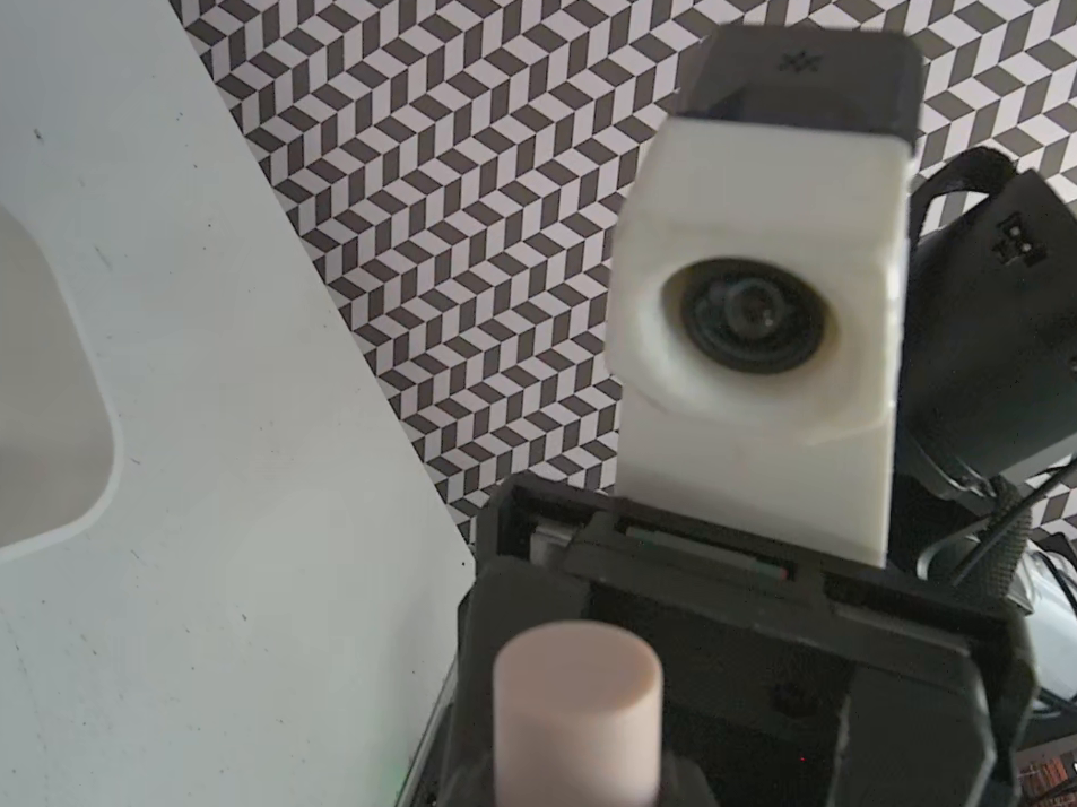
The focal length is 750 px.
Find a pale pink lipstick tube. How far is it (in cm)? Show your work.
Position in the image: (574, 671)
Endpoints: (495, 800), (657, 800)
Span in the image = 657 - 495 = 162 px
Real span ≈ 1.6 cm
Depth = focal length * real span / span in the image = 750 * 1.6 / 162 = 7.4 cm
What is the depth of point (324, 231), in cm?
76.4
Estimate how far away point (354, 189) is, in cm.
74.7
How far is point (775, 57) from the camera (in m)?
0.10
